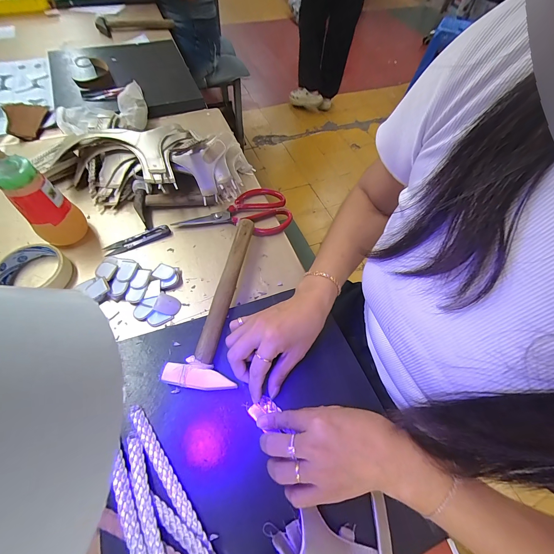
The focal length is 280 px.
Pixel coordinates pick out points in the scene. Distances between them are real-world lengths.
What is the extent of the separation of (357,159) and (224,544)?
177.5cm

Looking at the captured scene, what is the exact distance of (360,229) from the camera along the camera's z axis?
15.14 inches

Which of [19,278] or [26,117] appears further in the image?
[26,117]

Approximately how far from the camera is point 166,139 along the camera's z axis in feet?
1.471

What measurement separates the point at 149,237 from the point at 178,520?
1.186 ft

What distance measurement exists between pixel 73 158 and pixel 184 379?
1.488 ft

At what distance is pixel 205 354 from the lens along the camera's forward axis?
1.066ft

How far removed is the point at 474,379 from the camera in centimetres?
19.8

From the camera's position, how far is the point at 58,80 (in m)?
0.639

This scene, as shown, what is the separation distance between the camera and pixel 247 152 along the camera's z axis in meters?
1.612

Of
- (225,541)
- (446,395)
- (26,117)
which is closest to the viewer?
(446,395)

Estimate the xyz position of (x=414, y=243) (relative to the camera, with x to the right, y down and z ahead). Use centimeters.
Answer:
(11.1, -2.7, 22.3)

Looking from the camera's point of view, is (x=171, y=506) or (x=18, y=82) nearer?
(x=171, y=506)

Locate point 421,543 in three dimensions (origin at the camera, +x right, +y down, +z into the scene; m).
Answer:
(0.141, 0.260, 0.271)

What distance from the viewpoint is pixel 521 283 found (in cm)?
17.2

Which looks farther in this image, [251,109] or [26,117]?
[251,109]

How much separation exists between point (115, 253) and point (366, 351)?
39.8 centimetres

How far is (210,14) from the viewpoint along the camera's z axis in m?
0.995

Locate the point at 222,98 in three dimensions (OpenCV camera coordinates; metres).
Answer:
(-0.289, -0.953, 1.478)

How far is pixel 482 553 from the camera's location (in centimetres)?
21.9

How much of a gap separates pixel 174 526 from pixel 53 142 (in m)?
0.677

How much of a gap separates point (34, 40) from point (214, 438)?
3.560 feet

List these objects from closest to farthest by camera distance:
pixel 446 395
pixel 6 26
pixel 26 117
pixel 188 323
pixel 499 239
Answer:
pixel 499 239 → pixel 446 395 → pixel 188 323 → pixel 26 117 → pixel 6 26
